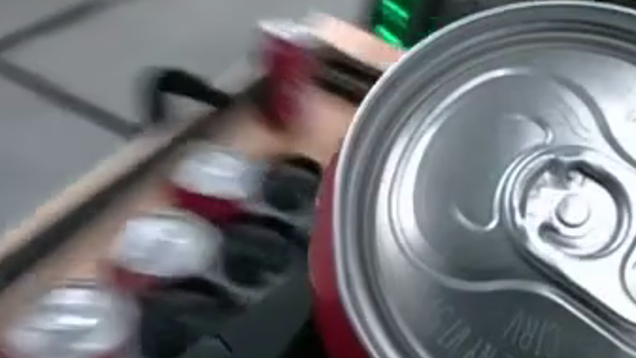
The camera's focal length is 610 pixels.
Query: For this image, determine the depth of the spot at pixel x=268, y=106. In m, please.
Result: 0.738
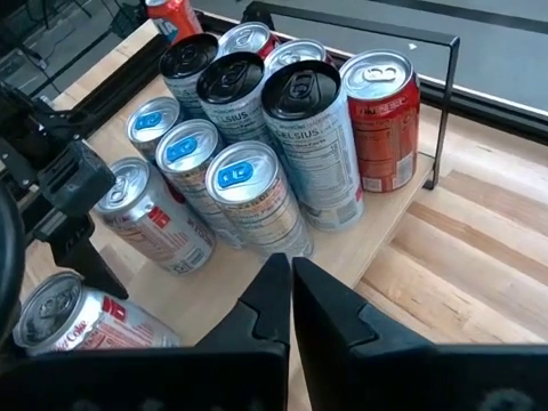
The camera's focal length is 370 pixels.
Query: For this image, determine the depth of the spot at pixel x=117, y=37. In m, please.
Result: 2.667
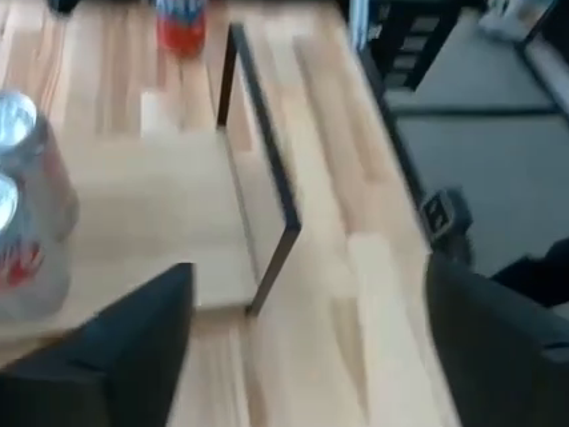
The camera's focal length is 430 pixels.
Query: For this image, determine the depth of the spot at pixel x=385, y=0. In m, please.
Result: 0.731
